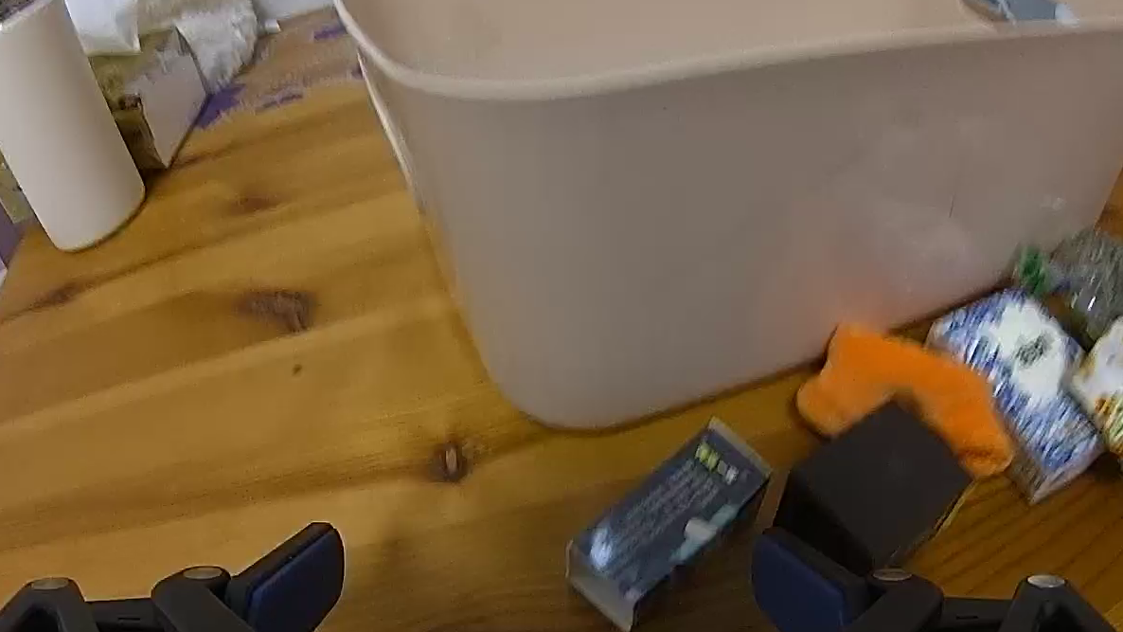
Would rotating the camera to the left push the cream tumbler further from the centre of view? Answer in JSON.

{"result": "no"}

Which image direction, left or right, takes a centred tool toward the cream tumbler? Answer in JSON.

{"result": "left"}

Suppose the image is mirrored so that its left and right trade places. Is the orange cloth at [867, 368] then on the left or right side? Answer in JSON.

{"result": "left"}

